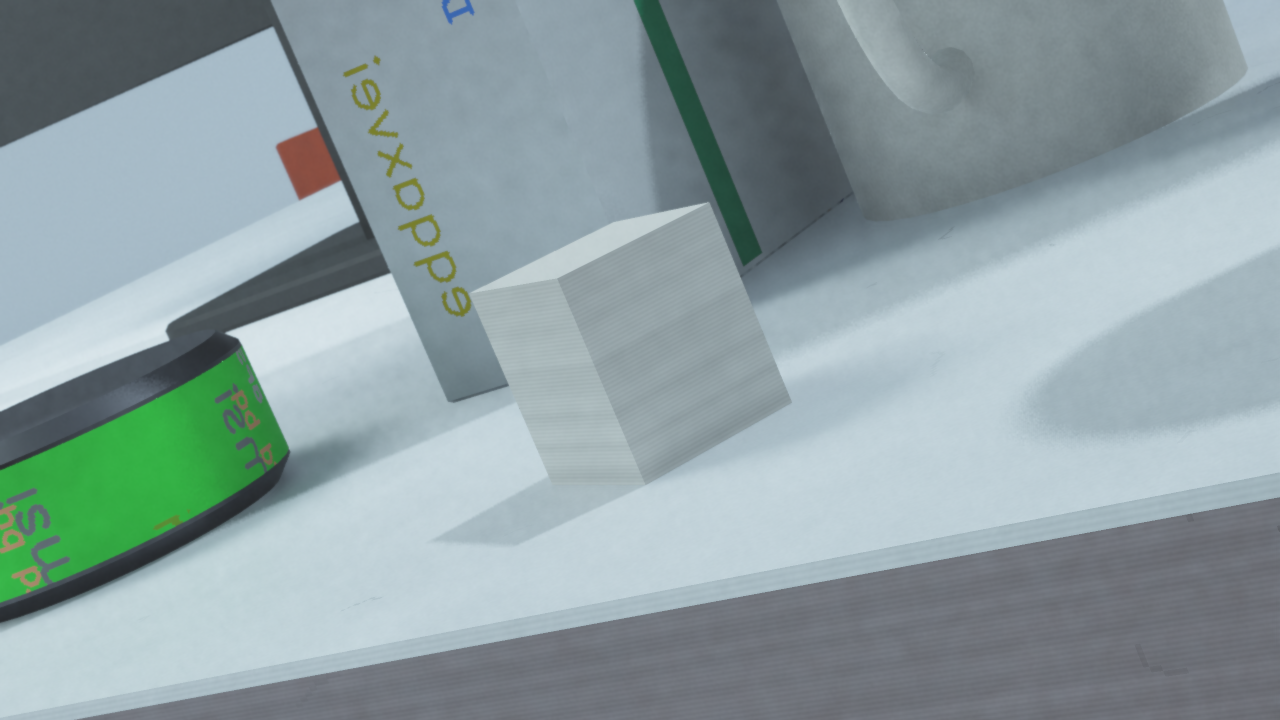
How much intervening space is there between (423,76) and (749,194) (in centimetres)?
8.5

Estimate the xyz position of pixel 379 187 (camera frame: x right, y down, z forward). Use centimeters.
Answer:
(-5.6, -3.7, 49.4)

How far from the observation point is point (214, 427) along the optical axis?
1.563 feet

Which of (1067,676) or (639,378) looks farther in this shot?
(639,378)

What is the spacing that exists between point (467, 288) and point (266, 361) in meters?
0.262

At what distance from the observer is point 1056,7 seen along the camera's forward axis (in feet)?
1.537

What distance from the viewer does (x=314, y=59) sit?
0.491m

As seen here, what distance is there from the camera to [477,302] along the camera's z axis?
376mm

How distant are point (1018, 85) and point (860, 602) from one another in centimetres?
22.0

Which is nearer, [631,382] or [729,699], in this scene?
[729,699]

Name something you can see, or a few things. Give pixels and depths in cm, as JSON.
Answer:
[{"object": "block", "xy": [632, 349], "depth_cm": 35.5}]

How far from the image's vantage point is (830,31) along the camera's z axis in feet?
1.608

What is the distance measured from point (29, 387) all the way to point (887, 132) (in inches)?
25.16

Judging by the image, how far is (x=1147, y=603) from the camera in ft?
0.834

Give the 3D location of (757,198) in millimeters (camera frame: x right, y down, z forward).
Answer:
(27, -37, 524)

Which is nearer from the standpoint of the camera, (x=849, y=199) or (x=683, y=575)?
(x=683, y=575)

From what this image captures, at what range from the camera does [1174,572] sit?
25.1 cm

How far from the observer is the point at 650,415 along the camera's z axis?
0.356 meters
